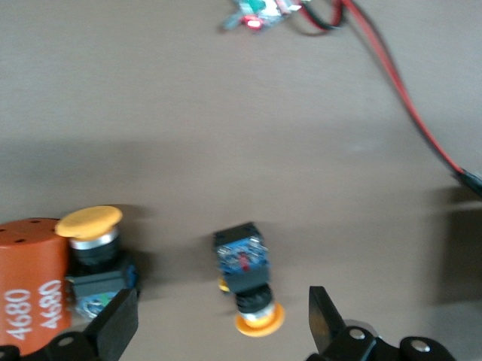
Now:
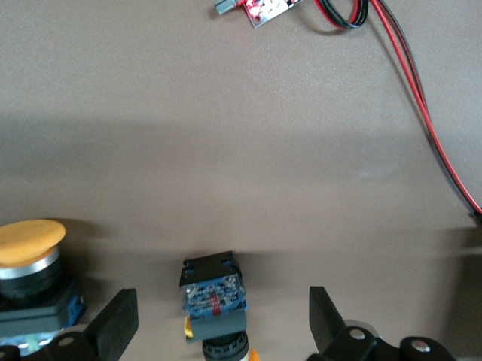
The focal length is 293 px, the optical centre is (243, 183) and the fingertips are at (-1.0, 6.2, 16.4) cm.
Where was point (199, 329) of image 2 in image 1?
[232, 284]
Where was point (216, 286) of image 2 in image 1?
[244, 247]
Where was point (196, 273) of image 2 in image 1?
[226, 238]
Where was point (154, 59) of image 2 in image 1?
[178, 70]
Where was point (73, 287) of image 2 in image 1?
[129, 259]
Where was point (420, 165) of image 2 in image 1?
[403, 136]
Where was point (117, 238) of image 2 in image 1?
[161, 217]
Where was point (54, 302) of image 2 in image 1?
[118, 268]
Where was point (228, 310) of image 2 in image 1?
[255, 267]
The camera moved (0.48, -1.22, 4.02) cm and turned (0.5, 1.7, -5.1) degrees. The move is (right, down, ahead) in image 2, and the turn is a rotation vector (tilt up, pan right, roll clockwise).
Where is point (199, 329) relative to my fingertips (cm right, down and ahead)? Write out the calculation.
Same point in image 1: (232, 284)
Lens distortion: small
With the camera's turn undone = (232, 284) rotated by (-0.5, -1.7, 5.1) degrees = (214, 285)
Parallax in y = 285 - 329 = -44 px
Pixels from centre = 285 - 183 = 102 px
Depth = (focal length * move down - pixels from centre * move ahead) / parallax = (293 * (-1.22) - 102 * 4.02) / (-44) = (-357.46 - 410.04) / (-44) = -767.5 / (-44) = 17.4 cm
Right of the camera: about -2.7 cm
Down from the camera: about 8.8 cm
Offset = (right, down, depth) - fingertips = (-2.7, 8.8, 17.4) - (-1.0, 6.2, 16.4) = (-1.7, 2.6, 1.0) cm
Between the fingers? no
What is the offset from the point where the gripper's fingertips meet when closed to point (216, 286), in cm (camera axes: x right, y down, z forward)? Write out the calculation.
Same point in image 1: (244, 247)
Lens distortion: small
With the camera's turn undone = (244, 247) rotated by (-0.5, -1.7, 5.1) degrees = (229, 249)
Parallax in y = 249 - 286 = -37 px
Pixels from centre = 249 - 183 = 66 px
Depth = (focal length * move down - pixels from centre * move ahead) / parallax = (293 * (-1.22) - 66 * 4.02) / (-37) = (-357.46 - 265.32) / (-37) = -622.78 / (-37) = 16.8 cm
Right of the camera = (x - centre x) * depth / focal length = (216 - 243) * 16.8 / 293 = -1.5 cm
Down from the camera = (y - centre y) * depth / focal length = (286 - 183) * 16.8 / 293 = 5.9 cm
Offset = (right, down, depth) - fingertips = (-1.5, 5.9, 16.8) - (-1.0, 6.2, 16.4) = (-0.5, -0.3, 0.4) cm
Between the fingers? yes
